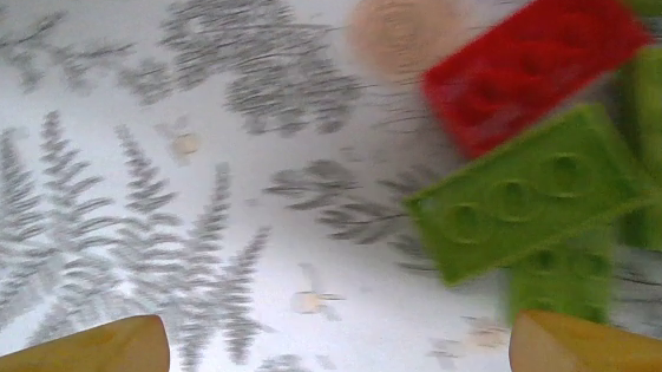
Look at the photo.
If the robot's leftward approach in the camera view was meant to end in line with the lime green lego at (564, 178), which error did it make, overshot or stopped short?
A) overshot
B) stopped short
A
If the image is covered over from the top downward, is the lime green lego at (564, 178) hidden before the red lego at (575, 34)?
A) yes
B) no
B
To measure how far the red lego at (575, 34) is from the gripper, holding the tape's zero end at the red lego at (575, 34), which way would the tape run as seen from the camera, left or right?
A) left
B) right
A
